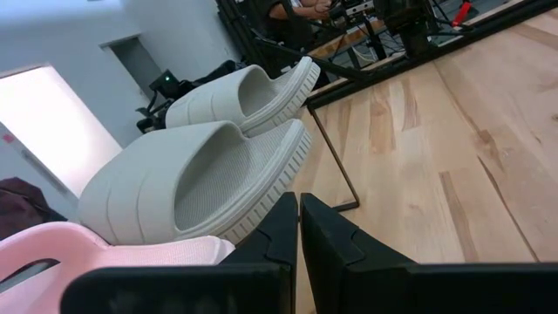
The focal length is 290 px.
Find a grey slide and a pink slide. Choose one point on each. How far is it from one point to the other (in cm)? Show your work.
Grey slide: pixel (144, 197), depth ≈ 15.7 cm
Pink slide: pixel (64, 242), depth ≈ 16.2 cm
Offset in the image plane ≈ 5.6 cm
Depth offset = 16.2 - 15.7 = 0.5 cm
Distance = √(offset in the image plane² + depth offset²) = √(5.6² + 0.5²) = 5.6 cm
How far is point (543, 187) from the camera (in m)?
0.250
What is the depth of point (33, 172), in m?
3.069
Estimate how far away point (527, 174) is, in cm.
27.0
